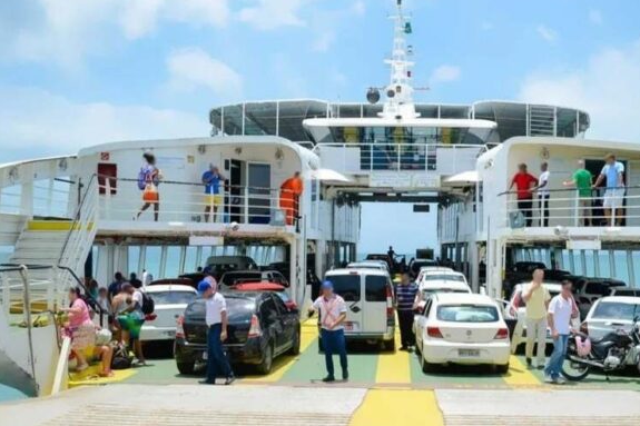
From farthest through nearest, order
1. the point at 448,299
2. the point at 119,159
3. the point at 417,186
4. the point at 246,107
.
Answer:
the point at 246,107
the point at 417,186
the point at 119,159
the point at 448,299

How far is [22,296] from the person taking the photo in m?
12.3

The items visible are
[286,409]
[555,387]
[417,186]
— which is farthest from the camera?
[417,186]

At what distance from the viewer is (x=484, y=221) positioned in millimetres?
22872

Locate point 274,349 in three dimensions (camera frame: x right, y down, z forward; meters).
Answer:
(-0.81, 2.46, 13.61)

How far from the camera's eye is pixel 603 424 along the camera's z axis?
764 cm

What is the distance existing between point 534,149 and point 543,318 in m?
8.27

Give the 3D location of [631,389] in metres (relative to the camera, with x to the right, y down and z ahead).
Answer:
(4.25, 2.41, 9.88)

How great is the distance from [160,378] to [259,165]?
11.9m

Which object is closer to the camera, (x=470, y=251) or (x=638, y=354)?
(x=638, y=354)

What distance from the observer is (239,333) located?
12.6 m

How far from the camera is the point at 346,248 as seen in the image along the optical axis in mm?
39810

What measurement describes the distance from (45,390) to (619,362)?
8.95 metres

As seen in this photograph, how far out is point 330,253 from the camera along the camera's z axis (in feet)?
101

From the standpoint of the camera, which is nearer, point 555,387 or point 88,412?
point 88,412

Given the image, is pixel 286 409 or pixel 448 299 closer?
pixel 286 409

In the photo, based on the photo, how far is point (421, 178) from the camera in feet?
86.4

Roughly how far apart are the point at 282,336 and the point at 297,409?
5.82 m

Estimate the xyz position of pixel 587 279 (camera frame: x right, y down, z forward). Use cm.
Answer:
(728, 181, 2000)

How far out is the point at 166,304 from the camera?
15747 mm

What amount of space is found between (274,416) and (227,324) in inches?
174

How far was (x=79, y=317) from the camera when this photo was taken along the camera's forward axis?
1258 centimetres

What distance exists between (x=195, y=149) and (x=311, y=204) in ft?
12.4
